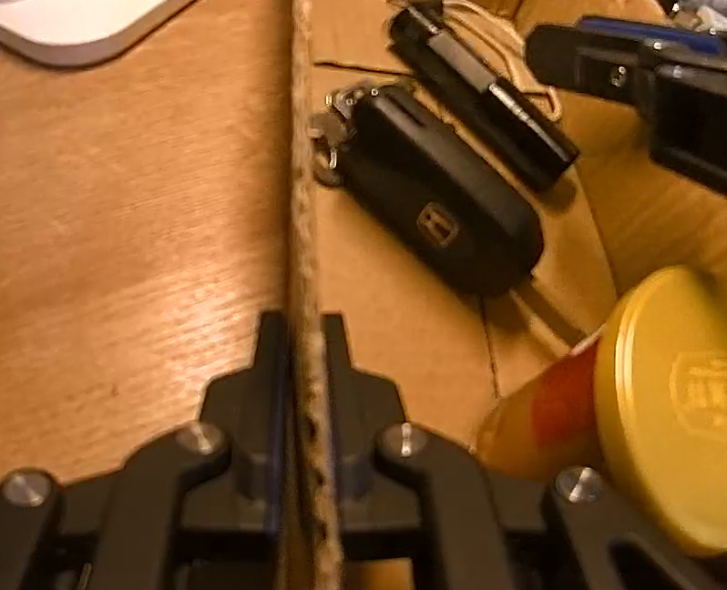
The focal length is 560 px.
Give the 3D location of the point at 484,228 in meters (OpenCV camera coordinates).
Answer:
(0.032, -0.016, 0.143)

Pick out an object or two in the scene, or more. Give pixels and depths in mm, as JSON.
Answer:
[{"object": "car key fob", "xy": [441, 209], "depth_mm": 147}, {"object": "yellow-lidded jar", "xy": [696, 410], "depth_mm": 85}]

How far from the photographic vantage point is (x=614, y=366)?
8.5cm

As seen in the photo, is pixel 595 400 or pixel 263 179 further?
pixel 263 179

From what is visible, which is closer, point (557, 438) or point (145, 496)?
point (145, 496)

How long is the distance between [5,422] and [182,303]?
0.058m

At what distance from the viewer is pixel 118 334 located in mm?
136

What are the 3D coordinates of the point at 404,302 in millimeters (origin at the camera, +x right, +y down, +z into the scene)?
(11, 2, 159)

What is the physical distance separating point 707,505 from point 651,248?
0.108 m

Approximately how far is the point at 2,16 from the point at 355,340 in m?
0.176

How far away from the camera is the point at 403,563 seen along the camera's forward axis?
4.99 inches

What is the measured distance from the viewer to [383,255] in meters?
0.164

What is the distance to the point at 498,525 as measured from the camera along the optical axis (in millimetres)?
70

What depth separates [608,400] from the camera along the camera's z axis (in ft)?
0.277

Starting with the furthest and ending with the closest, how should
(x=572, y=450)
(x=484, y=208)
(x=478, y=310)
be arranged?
(x=478, y=310) → (x=484, y=208) → (x=572, y=450)

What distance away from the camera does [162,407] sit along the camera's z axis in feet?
0.431

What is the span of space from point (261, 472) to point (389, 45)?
18.2 centimetres

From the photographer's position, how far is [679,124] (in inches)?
3.30
